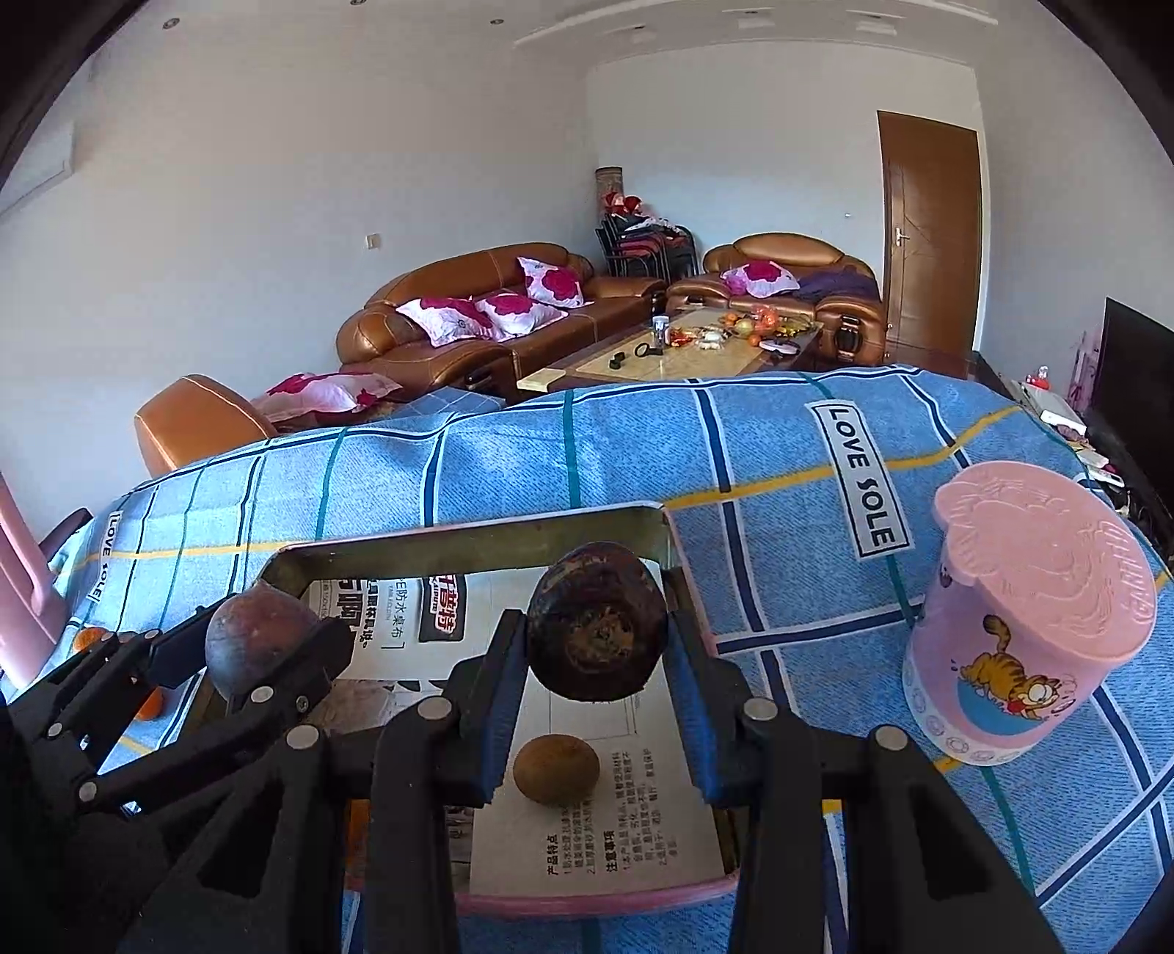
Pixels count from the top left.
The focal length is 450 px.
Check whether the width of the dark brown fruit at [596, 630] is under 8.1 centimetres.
yep
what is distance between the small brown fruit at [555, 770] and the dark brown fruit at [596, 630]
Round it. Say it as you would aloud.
six centimetres
